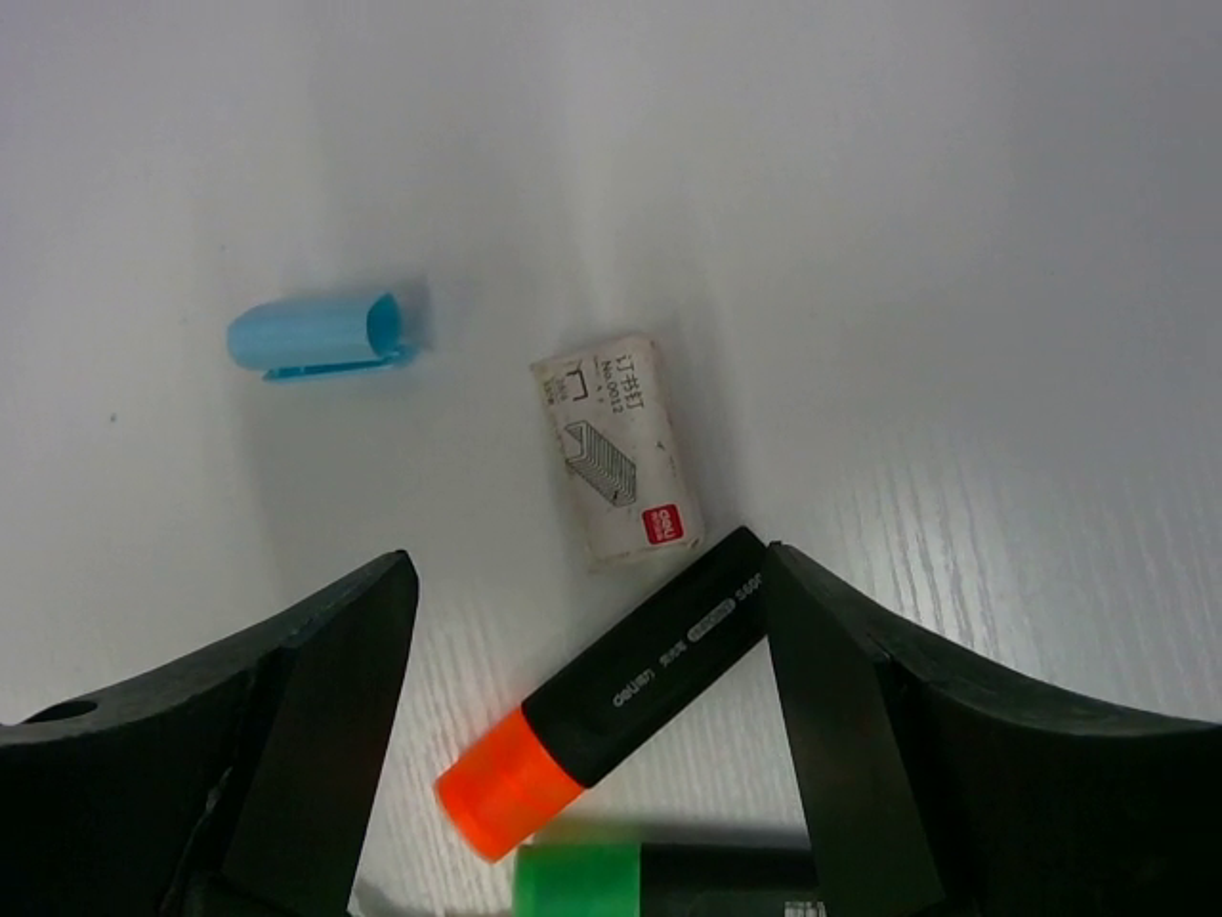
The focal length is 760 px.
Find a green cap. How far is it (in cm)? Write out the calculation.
Position in the image: (566, 879)
Opposite edges: (516, 880), (638, 880)
Size in pixels = 638 − 516 = 122 px
Real size ≈ 3.1 cm
Distance from the camera = focal length × real size ÷ size in pixels = 760 × 3.1 ÷ 122 = 19.3 cm
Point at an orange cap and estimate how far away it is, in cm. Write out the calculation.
Position in the image: (503, 791)
Opposite edges: (472, 747), (537, 830)
Size in pixels = √((537 − 472)² + (830 − 747)²) = 105 px
Real size ≈ 2.6 cm
Distance from the camera = focal length × real size ÷ size in pixels = 760 × 2.6 ÷ 105 = 18.8 cm
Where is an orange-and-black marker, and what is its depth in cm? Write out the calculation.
Position in the image: (596, 711)
Opposite edges: (582, 654), (649, 734)
Size in pixels = √((649 − 582)² + (734 − 654)²) = 104 px
Real size ≈ 2.5 cm
Distance from the camera = focal length × real size ÷ size in pixels = 760 × 2.5 ÷ 104 = 18.3 cm
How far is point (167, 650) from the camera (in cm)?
21.3
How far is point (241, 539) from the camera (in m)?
0.209
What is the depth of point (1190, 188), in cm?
17.3
